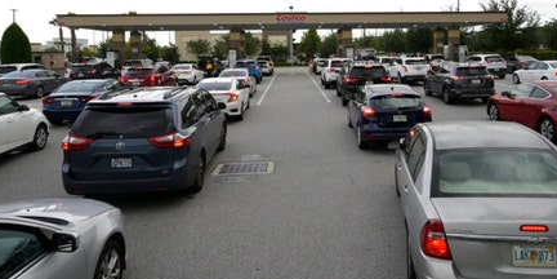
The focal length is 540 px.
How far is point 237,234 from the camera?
6.57 m

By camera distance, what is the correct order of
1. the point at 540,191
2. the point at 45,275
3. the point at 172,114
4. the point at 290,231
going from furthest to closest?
the point at 172,114 > the point at 290,231 > the point at 540,191 > the point at 45,275

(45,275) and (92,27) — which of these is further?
(92,27)

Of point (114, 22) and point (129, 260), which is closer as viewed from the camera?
point (129, 260)

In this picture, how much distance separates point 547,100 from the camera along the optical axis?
1200 centimetres

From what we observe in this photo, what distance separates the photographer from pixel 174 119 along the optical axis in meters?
7.79

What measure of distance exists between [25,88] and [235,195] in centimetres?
2037

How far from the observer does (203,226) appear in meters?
6.90

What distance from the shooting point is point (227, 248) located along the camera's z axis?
20.0 feet

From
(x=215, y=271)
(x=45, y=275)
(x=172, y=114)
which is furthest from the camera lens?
(x=172, y=114)

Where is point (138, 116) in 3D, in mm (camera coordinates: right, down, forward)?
(-2018, -325, 7744)

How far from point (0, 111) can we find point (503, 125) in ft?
31.3

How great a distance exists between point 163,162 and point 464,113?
43.5 ft

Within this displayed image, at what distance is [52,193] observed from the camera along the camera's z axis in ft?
29.3

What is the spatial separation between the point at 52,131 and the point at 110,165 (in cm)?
936

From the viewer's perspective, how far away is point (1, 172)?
10.5 meters

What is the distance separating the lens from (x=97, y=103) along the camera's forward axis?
7.82m

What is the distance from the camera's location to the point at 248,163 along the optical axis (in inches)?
429

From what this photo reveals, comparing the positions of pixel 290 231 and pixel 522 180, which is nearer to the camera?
pixel 522 180

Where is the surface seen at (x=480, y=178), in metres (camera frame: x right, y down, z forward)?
(1.72, 0.34, 4.67)

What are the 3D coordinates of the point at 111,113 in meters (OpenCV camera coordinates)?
(-2.41, -0.38, 7.75)

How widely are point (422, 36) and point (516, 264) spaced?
78.4m

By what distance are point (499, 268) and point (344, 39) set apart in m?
54.8
